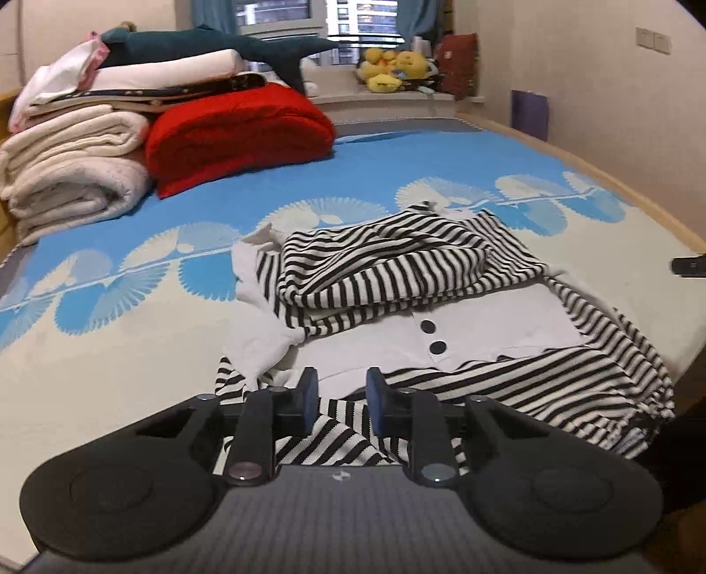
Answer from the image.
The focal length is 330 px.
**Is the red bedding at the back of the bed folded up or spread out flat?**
It is folded up.

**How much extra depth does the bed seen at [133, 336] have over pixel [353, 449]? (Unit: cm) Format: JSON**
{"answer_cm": 19.2}

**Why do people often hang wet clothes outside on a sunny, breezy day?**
The sun's warmth and the moving air help the water evaporate, so the clothes dry faster.

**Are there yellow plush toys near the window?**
Yes, there are.

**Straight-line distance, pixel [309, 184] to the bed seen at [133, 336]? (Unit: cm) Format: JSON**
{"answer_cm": 57.3}

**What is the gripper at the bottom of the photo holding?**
The gripper doesn't appear to be holding anything.

